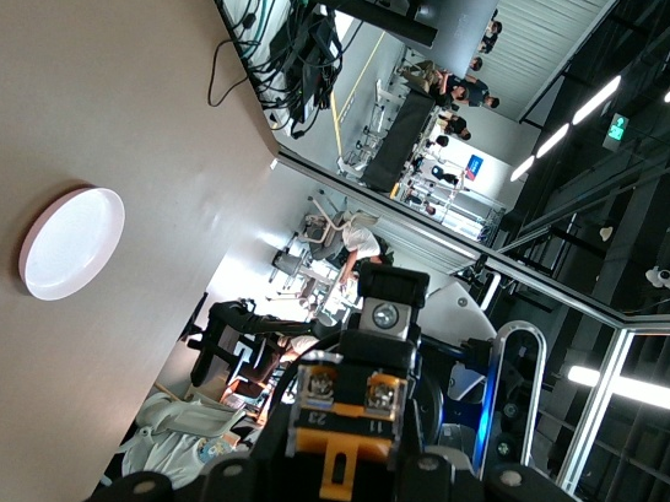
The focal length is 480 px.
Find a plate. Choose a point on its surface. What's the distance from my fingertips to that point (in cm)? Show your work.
Where the fingertips would meet: at (344, 428), depth ≈ 16.4 cm
Plate: at (71, 239), depth ≈ 70.0 cm
Forward = object depth - fingertip depth = 70.0 - 16.4 = 53.6 cm
Right of the fingertips ≈ -43.9 cm
Down from the fingertips ≈ -7.5 cm
Total distance = √(forward² + right² + down²) = √(53.6² + (-43.9)² + (-7.5)²) = 69.7 cm
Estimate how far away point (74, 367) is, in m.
0.90
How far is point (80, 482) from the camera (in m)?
1.18
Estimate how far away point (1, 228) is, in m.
0.58
